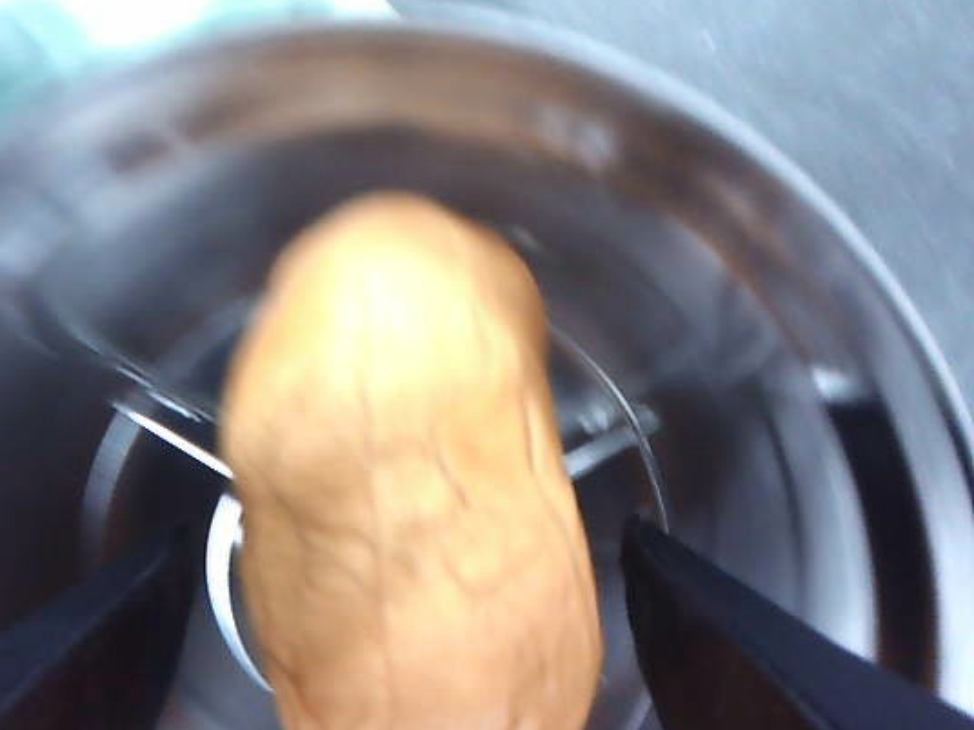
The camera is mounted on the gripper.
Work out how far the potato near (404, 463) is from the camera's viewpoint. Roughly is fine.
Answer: 9 centimetres
